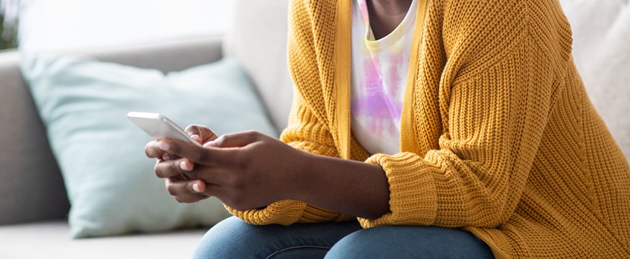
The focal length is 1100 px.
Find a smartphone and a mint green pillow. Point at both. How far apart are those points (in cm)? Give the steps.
Smartphone: at (159, 126), depth ≈ 127.3 cm
Mint green pillow: at (121, 145), depth ≈ 202.5 cm
Gap in the image plane ≈ 17.9 cm
Depth gap = 202.5 − 127.3 = 75.2 cm
Straight-line distance = √(gap in the image plane² + depth gap²) = √(17.9² + 75.2²) = 77.3 cm
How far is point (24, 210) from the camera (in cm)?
209.9
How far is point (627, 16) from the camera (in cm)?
173.2
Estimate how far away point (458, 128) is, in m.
1.42
